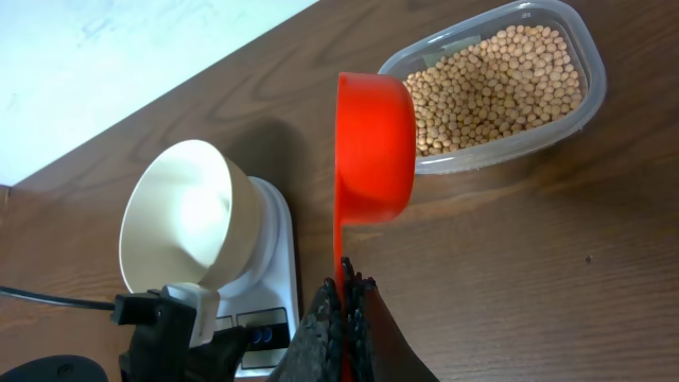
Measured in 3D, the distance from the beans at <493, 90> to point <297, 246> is 25 cm.
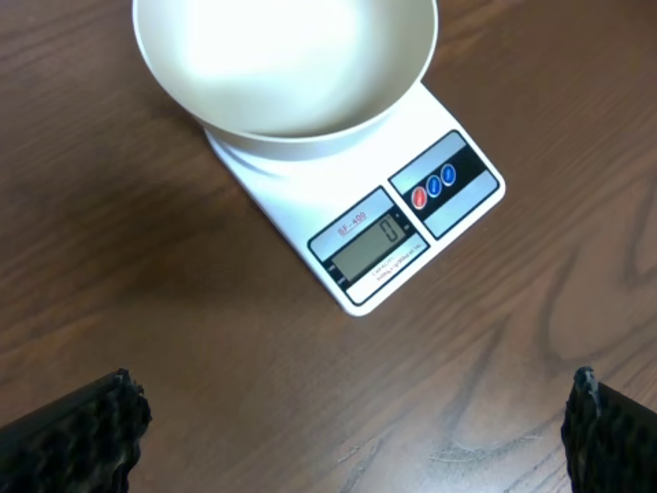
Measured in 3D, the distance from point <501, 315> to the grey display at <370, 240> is 11 cm.
